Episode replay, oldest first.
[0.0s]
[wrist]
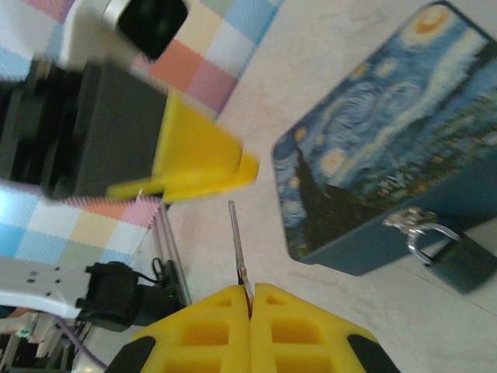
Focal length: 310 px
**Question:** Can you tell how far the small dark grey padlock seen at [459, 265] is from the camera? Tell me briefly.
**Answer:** Looks like 0.184 metres.

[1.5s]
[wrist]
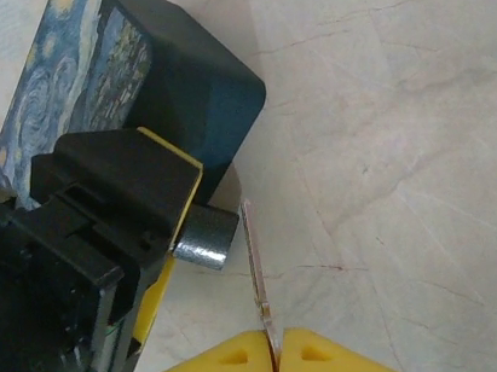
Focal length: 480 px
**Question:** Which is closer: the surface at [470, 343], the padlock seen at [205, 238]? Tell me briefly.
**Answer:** The surface at [470, 343], by the look of it.

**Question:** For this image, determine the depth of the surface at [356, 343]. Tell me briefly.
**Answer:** 0.202 metres.

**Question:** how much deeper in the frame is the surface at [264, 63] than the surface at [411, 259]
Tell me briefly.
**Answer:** Depth difference is 0.069 metres.

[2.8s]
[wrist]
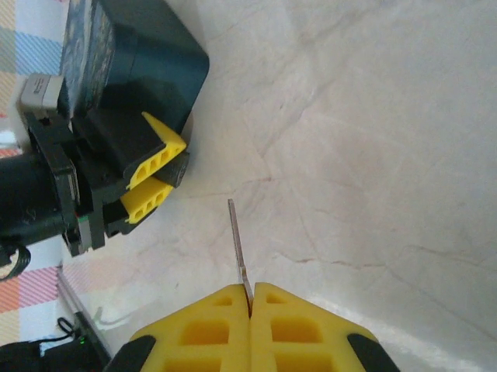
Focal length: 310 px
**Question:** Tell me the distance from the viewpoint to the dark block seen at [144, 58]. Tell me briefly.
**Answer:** Roughly 0.194 metres.

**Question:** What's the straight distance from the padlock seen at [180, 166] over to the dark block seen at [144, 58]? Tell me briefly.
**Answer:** They're about 0.082 metres apart.

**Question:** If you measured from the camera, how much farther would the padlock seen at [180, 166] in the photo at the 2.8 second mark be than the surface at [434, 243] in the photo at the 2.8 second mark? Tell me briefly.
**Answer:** 0.115 metres.

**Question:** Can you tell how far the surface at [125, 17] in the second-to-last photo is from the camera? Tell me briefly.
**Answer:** Looks like 0.217 metres.

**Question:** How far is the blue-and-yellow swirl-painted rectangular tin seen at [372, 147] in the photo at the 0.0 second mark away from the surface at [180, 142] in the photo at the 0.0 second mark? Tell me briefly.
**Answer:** Close to 0.139 metres.

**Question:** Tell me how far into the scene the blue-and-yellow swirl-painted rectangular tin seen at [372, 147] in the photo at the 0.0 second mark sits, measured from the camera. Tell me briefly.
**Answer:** I'd say 0.203 metres.

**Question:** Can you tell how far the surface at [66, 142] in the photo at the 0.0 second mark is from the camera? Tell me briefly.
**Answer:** Maybe 0.134 metres.

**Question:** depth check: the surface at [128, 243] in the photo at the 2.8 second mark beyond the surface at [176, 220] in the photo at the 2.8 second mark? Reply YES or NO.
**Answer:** YES

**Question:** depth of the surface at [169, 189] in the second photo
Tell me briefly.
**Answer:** Roughly 0.173 metres from the viewpoint.

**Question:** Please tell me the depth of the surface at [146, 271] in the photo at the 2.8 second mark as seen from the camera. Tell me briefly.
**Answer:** 0.339 metres.

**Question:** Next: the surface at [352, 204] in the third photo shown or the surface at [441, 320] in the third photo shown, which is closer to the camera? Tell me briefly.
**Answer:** The surface at [441, 320] in the third photo shown.

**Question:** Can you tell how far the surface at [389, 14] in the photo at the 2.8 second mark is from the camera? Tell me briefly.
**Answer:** About 0.135 metres from the camera.

